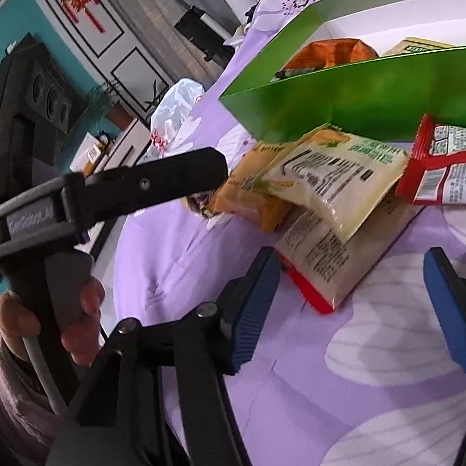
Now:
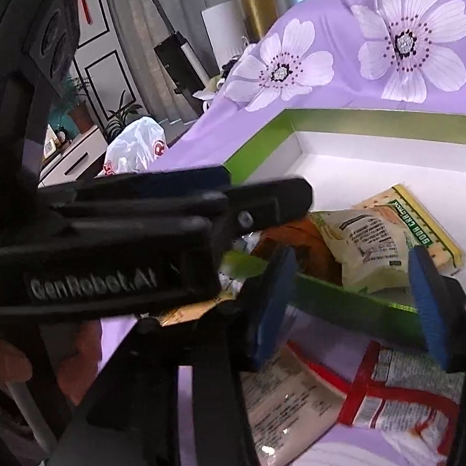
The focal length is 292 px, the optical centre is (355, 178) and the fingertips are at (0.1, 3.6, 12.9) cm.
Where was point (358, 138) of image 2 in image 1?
[379, 9]
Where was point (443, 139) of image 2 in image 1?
out of view
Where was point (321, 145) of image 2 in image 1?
[349, 27]
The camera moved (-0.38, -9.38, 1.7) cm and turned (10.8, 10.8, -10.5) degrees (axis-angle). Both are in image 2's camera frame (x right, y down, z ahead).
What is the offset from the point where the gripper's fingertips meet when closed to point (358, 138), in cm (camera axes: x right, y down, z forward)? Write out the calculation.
Same point in image 1: (379, 9)
Lens distortion: too large to triangulate
Estimated depth ≈ 32.8 cm
Right of the camera = (x - centre x) * depth / focal length = (358 - 355) * 32.8 / 292 = 0.3 cm
Down from the camera = (y - centre y) * depth / focal length = (138 - 178) * 32.8 / 292 = -4.5 cm
Offset = (right, down, depth) - fingertips = (0.3, -4.5, 32.8) - (0.1, 3.6, 12.9) = (0.2, -8.1, 19.9) cm
Between the fingers? no
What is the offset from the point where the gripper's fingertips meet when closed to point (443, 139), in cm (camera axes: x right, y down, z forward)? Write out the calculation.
Same point in image 1: out of view, so can't triangulate
Estimated depth ≈ 28.3 cm
Right of the camera ≈ 8.9 cm
Down from the camera ≈ -4.0 cm
Offset = (right, down, depth) - fingertips = (8.9, -4.0, 28.3) - (0.1, 3.6, 12.9) = (8.8, -7.6, 15.4) cm
Between the fingers? no
